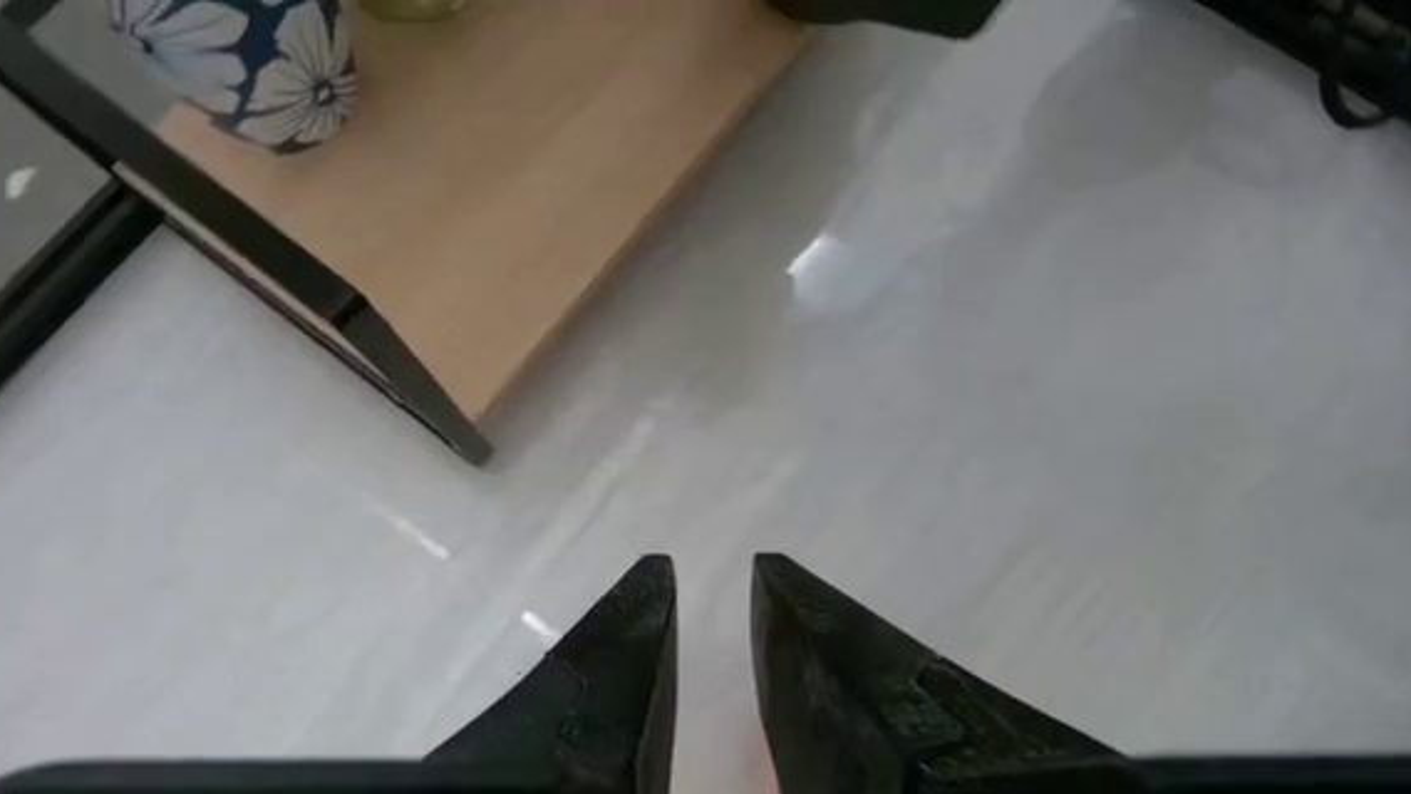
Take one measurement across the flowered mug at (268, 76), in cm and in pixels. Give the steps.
Physical span ≈ 7.4 cm
Edges: (157, 76), (355, 76)
Span in pixels = 355 - 157 = 198 px
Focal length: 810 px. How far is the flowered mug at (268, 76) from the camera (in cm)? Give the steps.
Distance = focal length · physical span / span in pixels = 810 · 7.4 / 198 = 30.3 cm
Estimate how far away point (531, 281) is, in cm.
33.0
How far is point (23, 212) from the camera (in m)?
0.366
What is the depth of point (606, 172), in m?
0.341
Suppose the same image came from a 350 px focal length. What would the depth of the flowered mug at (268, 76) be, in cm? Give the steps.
Distance = focal length · physical span / span in pixels = 350 · 7.4 / 198 = 13.1 cm
